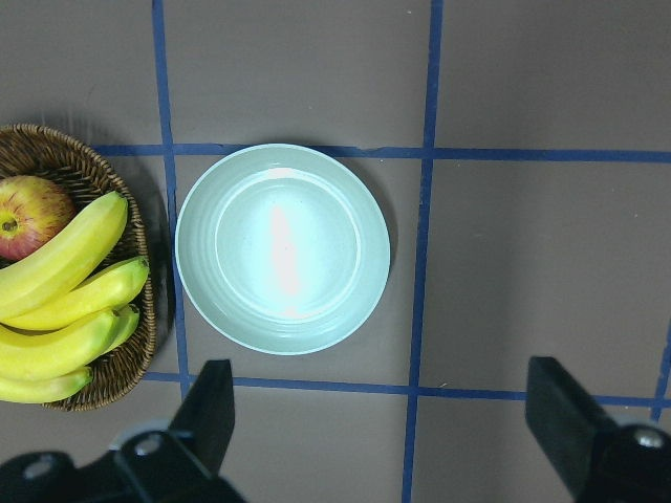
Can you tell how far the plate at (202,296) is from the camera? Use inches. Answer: It's roughly 18.3 inches from the lens.
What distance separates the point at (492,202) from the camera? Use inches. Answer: Depth: 17.4 inches.
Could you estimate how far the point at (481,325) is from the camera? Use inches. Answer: I'd estimate 18.6 inches.
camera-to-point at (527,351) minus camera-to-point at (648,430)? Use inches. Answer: By about 14.8 inches.
